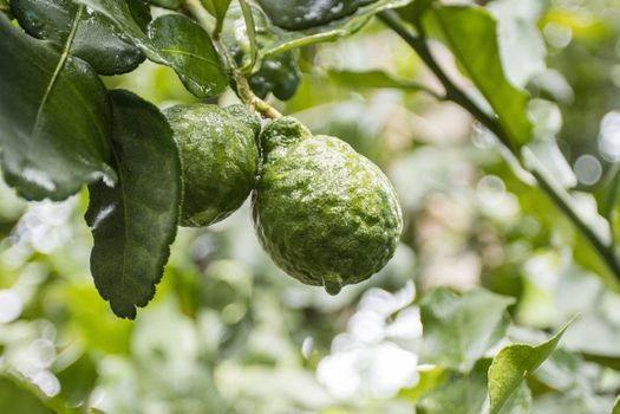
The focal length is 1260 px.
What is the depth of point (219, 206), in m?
0.425
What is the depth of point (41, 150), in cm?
36.2
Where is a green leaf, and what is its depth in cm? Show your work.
Pixel: (135, 207)
Edges: (123, 316), (144, 101)
Span in pixels = √((144 − 123)² + (316 − 101)²) = 216 px
Actual span ≈ 6.8 cm
Depth = focal length × actual span / span in pixels = 1260 × 6.8 / 216 = 39.7 cm
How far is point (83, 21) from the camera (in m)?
0.406
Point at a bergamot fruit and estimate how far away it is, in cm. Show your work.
Pixel: (324, 207)
Edges: (267, 127), (369, 276)
Span in pixels = √((369 − 267)² + (276 − 127)²) = 181 px
Actual span ≈ 6.2 cm
Depth = focal length × actual span / span in pixels = 1260 × 6.2 / 181 = 43.2 cm
